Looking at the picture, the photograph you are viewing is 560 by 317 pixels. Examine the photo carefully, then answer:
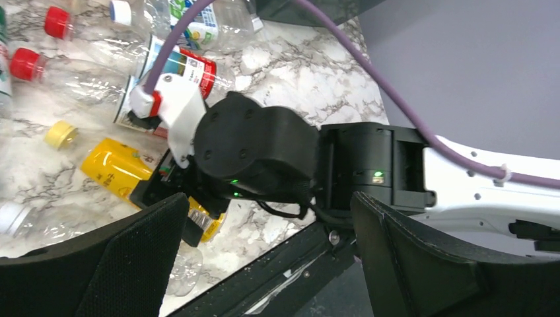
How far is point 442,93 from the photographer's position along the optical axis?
714 millimetres

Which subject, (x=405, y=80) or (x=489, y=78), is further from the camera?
(x=405, y=80)

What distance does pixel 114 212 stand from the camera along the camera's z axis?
0.359 meters

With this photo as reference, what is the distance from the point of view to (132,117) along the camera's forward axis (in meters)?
0.233

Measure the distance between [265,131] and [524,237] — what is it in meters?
0.330

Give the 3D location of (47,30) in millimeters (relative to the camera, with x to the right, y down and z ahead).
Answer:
(-260, -145, 313)

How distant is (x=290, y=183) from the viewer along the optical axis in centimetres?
20.6

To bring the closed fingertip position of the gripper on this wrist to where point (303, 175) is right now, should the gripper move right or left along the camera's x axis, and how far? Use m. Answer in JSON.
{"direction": "right", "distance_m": 0.021}

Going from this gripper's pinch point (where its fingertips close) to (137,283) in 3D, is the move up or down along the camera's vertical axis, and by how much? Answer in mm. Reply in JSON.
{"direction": "down", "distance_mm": 23}

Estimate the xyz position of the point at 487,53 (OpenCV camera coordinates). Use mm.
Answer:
(451, -239, 623)

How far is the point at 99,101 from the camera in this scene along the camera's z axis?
36.5 cm

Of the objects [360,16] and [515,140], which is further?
[360,16]

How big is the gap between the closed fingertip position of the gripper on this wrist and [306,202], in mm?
77

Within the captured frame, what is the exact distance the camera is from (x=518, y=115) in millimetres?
619

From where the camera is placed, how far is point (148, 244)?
105mm

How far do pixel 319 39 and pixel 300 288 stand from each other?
532 millimetres

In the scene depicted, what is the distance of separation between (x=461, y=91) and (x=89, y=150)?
763 mm

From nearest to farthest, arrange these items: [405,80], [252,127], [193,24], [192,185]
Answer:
[252,127]
[192,185]
[193,24]
[405,80]

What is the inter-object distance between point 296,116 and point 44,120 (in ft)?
1.047

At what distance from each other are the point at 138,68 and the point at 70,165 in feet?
0.506

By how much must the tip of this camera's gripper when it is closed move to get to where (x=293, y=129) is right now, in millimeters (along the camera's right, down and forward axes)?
(14, -39, 32)

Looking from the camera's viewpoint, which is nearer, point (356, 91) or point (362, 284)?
point (362, 284)

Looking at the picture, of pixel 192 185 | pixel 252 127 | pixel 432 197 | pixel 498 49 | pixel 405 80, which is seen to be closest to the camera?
pixel 252 127

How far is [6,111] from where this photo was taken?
309 mm

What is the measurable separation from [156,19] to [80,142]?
183 millimetres

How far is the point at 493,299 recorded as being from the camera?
5.4 centimetres

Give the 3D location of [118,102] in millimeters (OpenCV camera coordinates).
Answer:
(-220, -80, 380)
